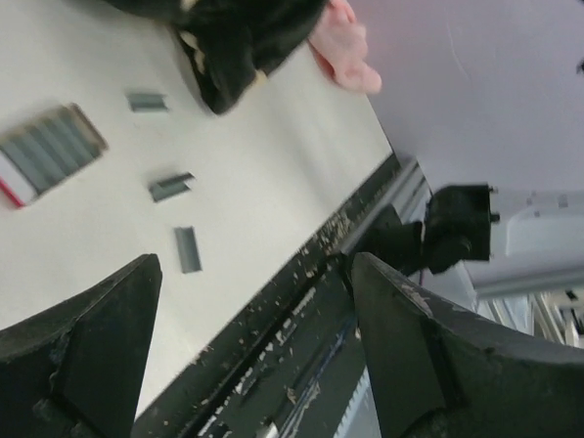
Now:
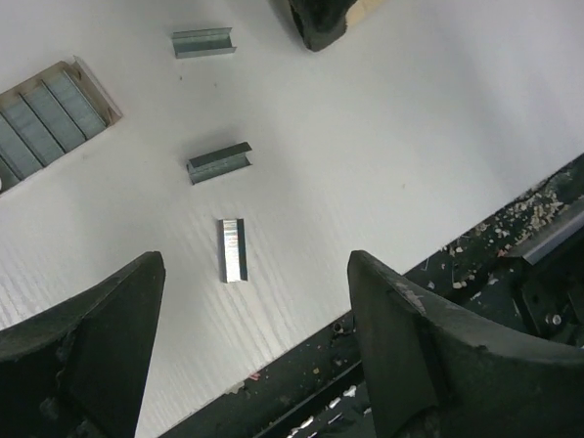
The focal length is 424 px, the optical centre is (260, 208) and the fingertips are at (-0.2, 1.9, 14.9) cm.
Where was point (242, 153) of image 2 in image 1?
[187, 181]
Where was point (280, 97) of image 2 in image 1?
[200, 145]
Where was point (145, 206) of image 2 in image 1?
[125, 218]
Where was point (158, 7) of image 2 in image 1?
[116, 75]
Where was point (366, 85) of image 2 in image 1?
[246, 140]
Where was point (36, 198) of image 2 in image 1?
[48, 210]
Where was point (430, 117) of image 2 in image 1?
[281, 164]
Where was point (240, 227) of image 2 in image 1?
[189, 234]
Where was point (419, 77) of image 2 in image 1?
[273, 137]
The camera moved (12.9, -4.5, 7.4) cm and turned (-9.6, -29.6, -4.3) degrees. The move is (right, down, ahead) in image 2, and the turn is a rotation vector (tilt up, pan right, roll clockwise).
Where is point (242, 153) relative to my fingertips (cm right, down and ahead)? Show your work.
Match in image 1: (187, 181)
Lens distortion: small
Without the rotation = (187, 181) rotated by (9.6, 29.6, 4.3) degrees = (420, 106)
Parallax in x = 420 - 242 = 178 px
Pixels from centre = 420 - 260 = 160 px
Depth = (focal length · move right - pixels from centre · move ahead) / parallax = (424 · 12.9 - 160 · 7.4) / 178 = (5469.6 - 1184) / 178 = 4285.6 / 178 = 24.1 cm
Right of the camera = (x - centre x) · depth / focal length = (242 - 260) · 24.1 / 424 = -1.0 cm
Down from the camera = (y - centre y) · depth / focal length = (153 - 208) · 24.1 / 424 = -3.1 cm
Offset = (right, down, depth) - fingertips = (-1.0, -3.1, 24.1) - (-0.2, 1.9, 14.9) = (-0.8, -5.0, 9.2) cm
If I closed now, would that point be between the fingertips? no
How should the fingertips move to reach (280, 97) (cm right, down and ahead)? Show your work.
Match in image 1: (200, 145)
Lens distortion: small
Without the rotation = (200, 145) rotated by (9.6, 29.6, 4.3) degrees = (439, 65)
Parallax in x = 439 - 280 = 159 px
Pixels from centre = 439 - 260 = 179 px
Depth = (focal length · move right - pixels from centre · move ahead) / parallax = (424 · 12.9 - 179 · 7.4) / 159 = (5469.6 - 1324.6) / 159 = 4145 / 159 = 26.1 cm
Right of the camera = (x - centre x) · depth / focal length = (280 - 260) · 26.1 / 424 = 1.2 cm
Down from the camera = (y - centre y) · depth / focal length = (97 - 208) · 26.1 / 424 = -6.8 cm
Offset = (right, down, depth) - fingertips = (1.2, -6.8, 26.1) - (-0.2, 1.9, 14.9) = (1.4, -8.7, 11.2) cm
If I closed now, would that point be between the fingertips? no
